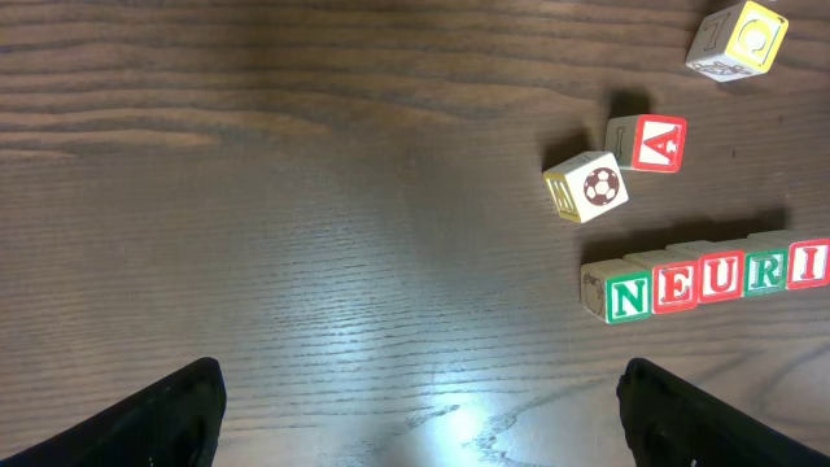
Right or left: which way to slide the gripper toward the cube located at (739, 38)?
right
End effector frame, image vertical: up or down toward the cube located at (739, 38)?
up
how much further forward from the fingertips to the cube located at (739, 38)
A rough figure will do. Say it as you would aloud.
eighteen centimetres
